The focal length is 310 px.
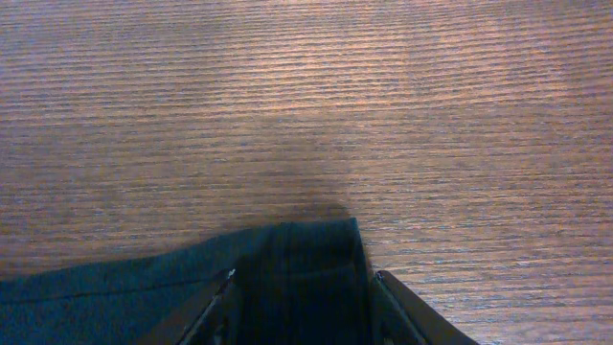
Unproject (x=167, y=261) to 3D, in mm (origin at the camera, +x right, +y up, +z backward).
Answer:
(-44, -29, -100)

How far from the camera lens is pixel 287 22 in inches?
4.94

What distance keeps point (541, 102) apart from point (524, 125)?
0.041 ft

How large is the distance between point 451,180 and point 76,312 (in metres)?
0.130

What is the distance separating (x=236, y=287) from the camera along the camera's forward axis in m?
0.095

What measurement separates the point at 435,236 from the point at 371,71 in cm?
6.5

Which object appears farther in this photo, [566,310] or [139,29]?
[139,29]

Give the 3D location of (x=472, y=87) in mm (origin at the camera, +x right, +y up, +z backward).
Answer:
(65, 32, -118)

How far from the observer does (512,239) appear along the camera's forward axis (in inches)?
4.07

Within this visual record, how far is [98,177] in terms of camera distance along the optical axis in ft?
0.357

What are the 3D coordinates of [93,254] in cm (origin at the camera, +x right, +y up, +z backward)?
(-7.0, -2.7, -10.2)

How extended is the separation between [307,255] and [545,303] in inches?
3.05

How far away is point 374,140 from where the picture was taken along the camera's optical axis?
112mm

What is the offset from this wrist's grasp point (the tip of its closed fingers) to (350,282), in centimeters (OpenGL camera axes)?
(1.5, 0.0, -0.3)

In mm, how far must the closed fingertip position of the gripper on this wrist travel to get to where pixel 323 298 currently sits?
8

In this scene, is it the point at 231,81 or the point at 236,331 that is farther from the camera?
the point at 231,81

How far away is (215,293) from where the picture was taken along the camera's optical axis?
7.5 centimetres

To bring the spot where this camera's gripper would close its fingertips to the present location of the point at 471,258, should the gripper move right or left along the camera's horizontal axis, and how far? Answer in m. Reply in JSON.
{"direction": "right", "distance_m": 0.056}

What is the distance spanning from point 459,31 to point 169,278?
14.2cm

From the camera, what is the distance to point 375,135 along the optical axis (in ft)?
0.371

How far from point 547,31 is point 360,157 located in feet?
0.312

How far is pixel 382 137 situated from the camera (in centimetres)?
11.3

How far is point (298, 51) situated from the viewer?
12.2 cm

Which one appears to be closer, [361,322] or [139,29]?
[361,322]

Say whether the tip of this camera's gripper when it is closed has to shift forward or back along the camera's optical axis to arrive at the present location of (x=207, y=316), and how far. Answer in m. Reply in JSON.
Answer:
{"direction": "back", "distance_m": 0.027}
